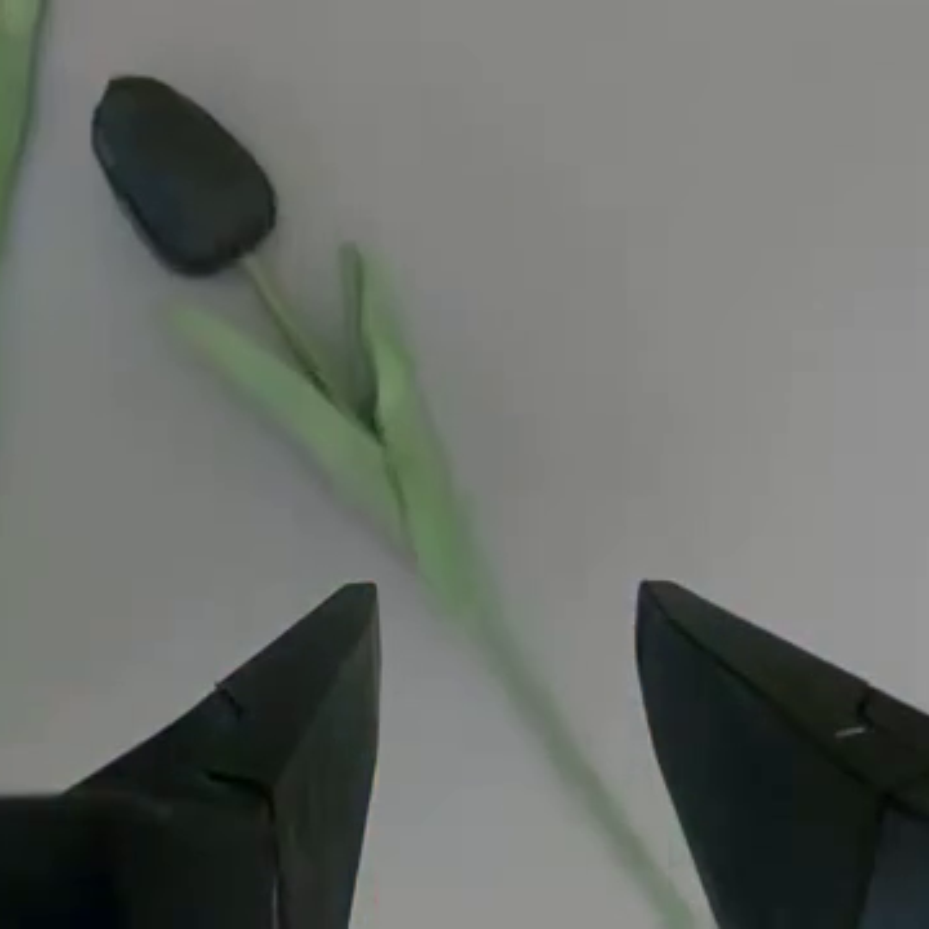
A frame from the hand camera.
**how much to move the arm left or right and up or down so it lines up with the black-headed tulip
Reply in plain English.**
The end effector points straight at the black-headed tulip after shifting 6.5 centimeters to the left and 5.1 centimeters up.

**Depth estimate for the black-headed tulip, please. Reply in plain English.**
The depth of the black-headed tulip is 18.9 centimeters.

